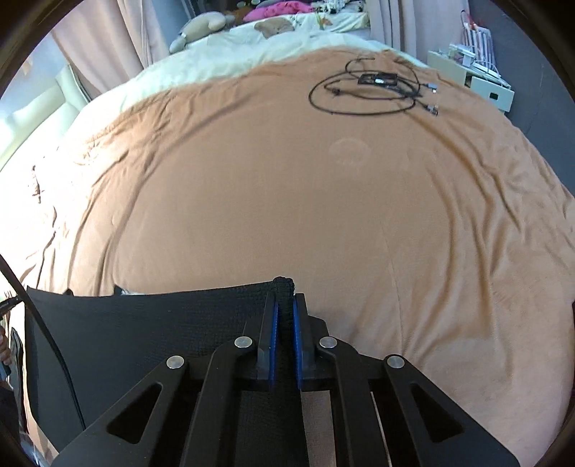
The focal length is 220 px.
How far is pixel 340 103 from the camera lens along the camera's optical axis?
1.112 feet

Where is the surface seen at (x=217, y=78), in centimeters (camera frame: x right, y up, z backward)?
(-19.9, 48.9, -52.1)

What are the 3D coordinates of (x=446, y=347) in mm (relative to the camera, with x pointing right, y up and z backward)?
(146, -95, -147)

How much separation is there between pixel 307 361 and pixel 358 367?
1.8 centimetres

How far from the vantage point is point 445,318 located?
0.163 metres

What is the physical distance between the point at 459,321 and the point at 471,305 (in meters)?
0.023

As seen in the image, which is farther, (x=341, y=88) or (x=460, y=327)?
(x=341, y=88)

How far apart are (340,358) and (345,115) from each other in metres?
0.359

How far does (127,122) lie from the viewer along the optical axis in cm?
52.7

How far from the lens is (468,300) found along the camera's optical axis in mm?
163

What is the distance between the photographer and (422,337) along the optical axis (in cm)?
16.1

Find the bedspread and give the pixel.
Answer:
[323,197]

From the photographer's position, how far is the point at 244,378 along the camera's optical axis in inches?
2.51

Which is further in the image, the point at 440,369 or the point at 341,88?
the point at 341,88

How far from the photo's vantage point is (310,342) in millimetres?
80

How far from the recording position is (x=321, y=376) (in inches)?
2.55

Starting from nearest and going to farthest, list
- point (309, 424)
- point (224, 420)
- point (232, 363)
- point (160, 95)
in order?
point (224, 420)
point (232, 363)
point (309, 424)
point (160, 95)

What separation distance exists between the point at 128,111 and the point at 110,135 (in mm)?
100
